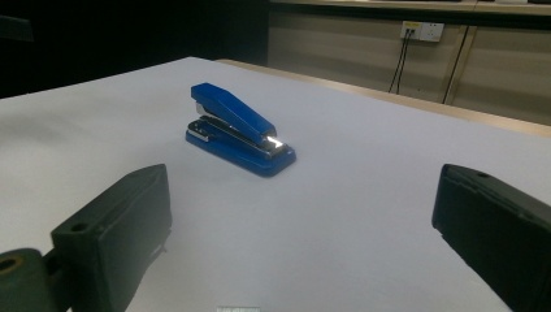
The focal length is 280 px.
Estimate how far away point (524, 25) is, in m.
1.094
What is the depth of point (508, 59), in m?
1.171
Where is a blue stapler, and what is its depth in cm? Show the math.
Location: (231, 133)
Edges: (225, 159), (250, 109)
Size in pixels = sqrt((250 - 225)^2 + (159 - 109)^2) = 56 px
True size ≈ 5.7 cm
Distance = focal length * true size / size in pixels = 280 * 5.7 / 56 = 28.5 cm
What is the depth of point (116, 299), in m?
0.063
